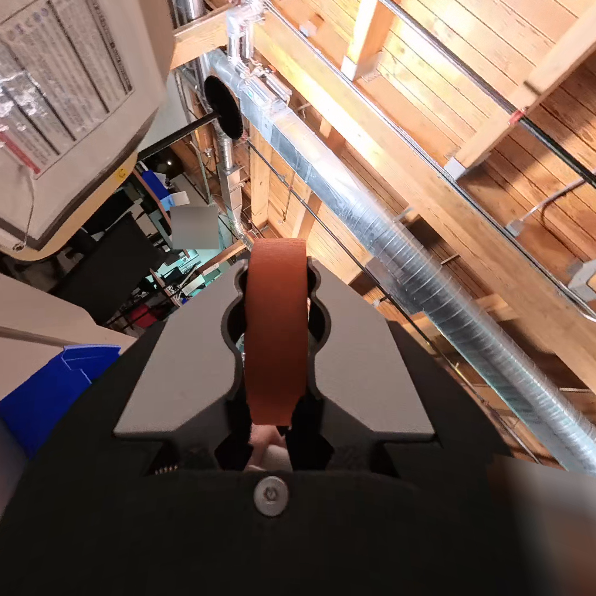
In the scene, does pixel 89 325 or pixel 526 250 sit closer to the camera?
pixel 89 325

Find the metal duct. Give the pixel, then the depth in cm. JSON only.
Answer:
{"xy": [425, 279], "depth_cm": 267.7}

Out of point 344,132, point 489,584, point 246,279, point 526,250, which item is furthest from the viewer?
point 344,132

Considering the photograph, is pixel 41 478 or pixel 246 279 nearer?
pixel 41 478

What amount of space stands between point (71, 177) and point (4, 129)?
0.095 m

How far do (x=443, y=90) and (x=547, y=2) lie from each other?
0.716 meters

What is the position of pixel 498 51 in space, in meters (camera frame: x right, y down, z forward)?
(1.303, -1.616, 1.979)

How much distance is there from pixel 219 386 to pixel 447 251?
12.410 ft

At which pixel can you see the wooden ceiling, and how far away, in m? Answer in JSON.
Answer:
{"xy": [463, 125], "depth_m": 2.429}

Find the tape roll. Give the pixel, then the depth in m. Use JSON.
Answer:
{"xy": [277, 337], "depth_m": 0.116}

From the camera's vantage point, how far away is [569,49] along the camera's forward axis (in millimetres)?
1538

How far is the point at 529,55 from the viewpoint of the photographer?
1892 millimetres

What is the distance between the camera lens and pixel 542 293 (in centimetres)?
233.3

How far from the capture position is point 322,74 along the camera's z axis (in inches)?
100.69

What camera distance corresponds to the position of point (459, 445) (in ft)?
0.210

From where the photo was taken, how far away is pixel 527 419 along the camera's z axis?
2.773 m

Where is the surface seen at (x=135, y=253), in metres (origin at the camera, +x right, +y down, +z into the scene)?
(-0.654, -0.182, 1.142)

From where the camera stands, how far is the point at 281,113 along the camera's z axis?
115.25 inches

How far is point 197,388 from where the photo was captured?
73 millimetres

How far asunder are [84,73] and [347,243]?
4.777m
